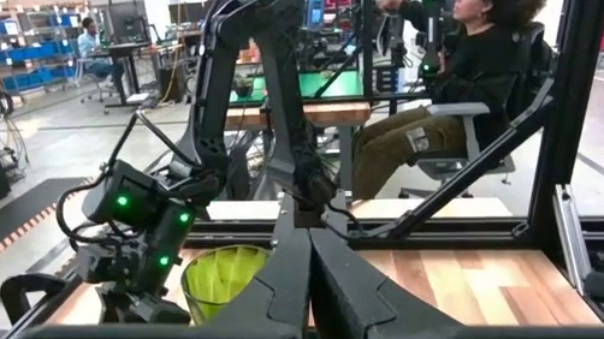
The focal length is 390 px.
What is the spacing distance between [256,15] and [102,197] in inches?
11.23

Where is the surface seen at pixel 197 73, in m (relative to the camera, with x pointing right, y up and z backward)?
(-0.130, 0.119, -0.480)

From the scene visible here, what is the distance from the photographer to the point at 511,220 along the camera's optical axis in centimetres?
66.2

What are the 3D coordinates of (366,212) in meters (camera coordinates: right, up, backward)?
(0.119, -0.080, -0.737)

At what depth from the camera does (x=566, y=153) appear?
566 millimetres

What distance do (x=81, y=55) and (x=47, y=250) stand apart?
386.3 cm

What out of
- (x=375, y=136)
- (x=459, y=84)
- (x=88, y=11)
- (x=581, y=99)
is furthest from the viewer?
(x=88, y=11)

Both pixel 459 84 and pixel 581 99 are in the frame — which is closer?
pixel 581 99

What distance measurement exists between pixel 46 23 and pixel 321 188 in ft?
18.879

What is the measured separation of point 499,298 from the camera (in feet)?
1.731

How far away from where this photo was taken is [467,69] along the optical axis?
1709mm

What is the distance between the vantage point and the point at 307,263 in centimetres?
8.2

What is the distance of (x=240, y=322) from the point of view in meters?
0.057

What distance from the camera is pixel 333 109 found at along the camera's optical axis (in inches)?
64.75

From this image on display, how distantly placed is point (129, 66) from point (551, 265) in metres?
5.741

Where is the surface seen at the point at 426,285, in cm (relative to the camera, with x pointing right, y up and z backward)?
(17.5, -16.5, -55.9)

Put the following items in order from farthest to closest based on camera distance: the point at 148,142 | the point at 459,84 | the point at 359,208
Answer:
1. the point at 148,142
2. the point at 459,84
3. the point at 359,208

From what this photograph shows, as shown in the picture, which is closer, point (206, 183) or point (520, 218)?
point (206, 183)

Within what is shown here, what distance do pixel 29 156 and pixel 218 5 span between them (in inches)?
168.37

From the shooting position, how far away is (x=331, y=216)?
692mm

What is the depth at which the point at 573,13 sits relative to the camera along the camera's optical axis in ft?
1.650

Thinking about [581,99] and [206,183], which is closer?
[206,183]

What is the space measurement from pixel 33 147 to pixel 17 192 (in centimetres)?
134.0
